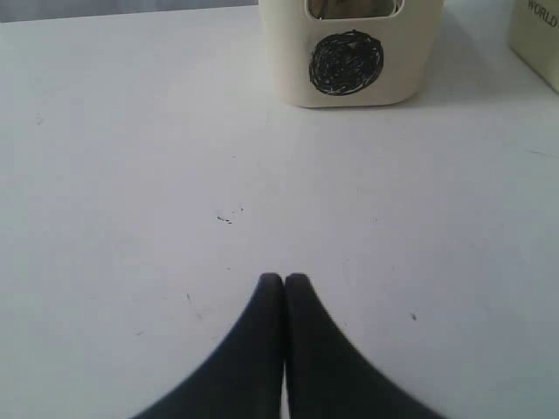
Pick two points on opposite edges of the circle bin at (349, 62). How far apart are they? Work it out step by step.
Actual size ≈ 13.8 cm
Edge pixels: (266, 53), (428, 53)
Apparent size = 428 - 266 = 162 px
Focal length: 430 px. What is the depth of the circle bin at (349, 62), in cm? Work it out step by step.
Distance = focal length × actual size / apparent size = 430 × 13.8 / 162 = 36.6 cm
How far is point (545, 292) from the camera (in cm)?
24.6
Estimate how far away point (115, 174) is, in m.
0.35
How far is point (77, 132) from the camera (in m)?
0.40
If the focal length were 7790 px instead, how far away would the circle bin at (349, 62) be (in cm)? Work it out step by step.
Distance = focal length × actual size / apparent size = 7790 × 13.8 / 162 = 663.6 cm
